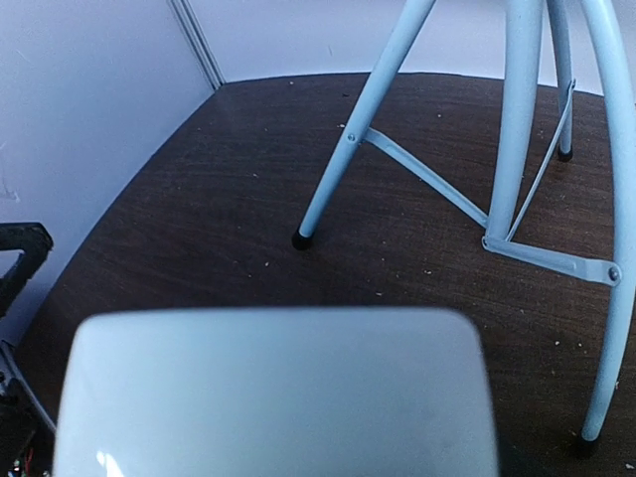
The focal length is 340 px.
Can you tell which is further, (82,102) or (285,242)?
(82,102)

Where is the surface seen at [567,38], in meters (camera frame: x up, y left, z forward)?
(0.134, -0.166, 0.158)

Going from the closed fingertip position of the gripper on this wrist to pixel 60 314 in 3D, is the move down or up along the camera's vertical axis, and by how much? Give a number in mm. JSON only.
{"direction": "down", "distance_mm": 60}

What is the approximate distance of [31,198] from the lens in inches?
16.35

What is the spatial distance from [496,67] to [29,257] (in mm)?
628

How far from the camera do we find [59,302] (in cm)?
39.9

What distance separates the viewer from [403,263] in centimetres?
30.4

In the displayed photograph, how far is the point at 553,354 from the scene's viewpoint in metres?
0.213

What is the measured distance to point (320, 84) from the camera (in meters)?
0.567

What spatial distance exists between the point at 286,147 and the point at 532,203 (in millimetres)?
327

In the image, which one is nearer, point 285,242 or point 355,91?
point 285,242

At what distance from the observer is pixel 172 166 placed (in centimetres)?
52.6

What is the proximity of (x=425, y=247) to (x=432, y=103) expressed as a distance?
0.259 m

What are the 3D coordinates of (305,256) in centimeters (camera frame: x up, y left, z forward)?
(-2.1, 1.7, 33.7)

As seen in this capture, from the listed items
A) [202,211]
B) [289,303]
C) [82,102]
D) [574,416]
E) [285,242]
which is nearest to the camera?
[574,416]

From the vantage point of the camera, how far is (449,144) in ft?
1.272

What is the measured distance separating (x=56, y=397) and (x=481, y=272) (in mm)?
504

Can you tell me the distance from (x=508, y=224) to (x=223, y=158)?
1.343ft

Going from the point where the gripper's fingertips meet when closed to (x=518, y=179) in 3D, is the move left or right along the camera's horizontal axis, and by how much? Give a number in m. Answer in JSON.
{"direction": "right", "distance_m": 0.126}

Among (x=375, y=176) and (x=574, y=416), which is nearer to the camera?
(x=574, y=416)

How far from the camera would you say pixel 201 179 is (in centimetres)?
47.4

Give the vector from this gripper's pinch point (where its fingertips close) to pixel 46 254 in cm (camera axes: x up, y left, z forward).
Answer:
(4.5, 14.1, 3.8)

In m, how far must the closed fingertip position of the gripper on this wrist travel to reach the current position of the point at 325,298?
0.211

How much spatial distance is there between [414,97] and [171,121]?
1.670 feet

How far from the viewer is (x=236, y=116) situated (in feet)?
1.878

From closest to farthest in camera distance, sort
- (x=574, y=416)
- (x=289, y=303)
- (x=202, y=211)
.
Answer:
(x=574, y=416), (x=289, y=303), (x=202, y=211)

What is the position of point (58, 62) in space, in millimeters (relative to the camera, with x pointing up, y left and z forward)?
(299, 455, 399)
